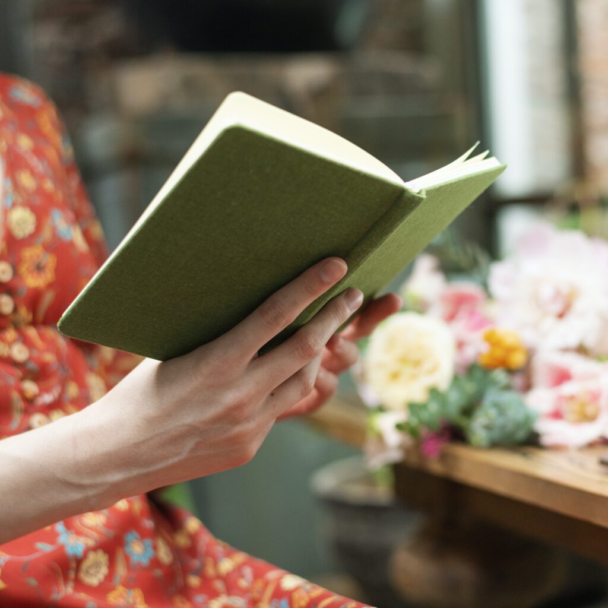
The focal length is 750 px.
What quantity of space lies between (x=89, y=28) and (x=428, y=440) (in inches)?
84.7

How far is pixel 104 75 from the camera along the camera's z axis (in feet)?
8.12

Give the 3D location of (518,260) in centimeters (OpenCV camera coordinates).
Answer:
(28, -6, 98)

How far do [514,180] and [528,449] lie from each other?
5.72ft

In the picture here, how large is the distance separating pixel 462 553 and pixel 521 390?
363mm

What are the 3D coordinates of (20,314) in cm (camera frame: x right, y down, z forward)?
(-27, 1, 72)

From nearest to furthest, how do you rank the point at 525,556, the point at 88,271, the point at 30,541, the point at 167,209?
the point at 167,209 < the point at 30,541 < the point at 88,271 < the point at 525,556

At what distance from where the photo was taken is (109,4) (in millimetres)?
2582

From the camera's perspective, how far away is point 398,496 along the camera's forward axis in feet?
3.59

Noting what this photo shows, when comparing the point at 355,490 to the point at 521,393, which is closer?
the point at 521,393

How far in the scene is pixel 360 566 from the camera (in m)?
1.81

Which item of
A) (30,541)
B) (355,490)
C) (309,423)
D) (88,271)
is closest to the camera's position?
(30,541)

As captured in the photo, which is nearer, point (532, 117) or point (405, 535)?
point (405, 535)

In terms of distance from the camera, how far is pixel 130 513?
0.69 meters

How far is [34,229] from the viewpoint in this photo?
76cm

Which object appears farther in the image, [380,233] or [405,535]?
[405,535]

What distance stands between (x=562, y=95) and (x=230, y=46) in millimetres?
1071

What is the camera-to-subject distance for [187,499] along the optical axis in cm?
166

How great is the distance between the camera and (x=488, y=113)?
97.3 inches

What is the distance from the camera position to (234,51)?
6.42 ft

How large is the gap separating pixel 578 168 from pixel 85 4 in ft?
5.68

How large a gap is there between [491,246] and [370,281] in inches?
74.7

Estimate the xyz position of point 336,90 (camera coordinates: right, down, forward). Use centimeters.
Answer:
(10, -64, 223)
